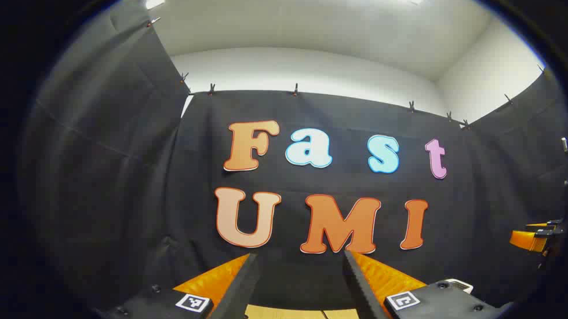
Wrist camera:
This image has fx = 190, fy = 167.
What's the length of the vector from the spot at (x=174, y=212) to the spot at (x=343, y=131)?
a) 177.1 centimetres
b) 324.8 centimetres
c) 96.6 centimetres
c
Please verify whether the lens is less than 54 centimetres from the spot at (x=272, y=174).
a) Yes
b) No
b
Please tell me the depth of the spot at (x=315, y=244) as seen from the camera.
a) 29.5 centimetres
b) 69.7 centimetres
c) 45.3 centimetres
b
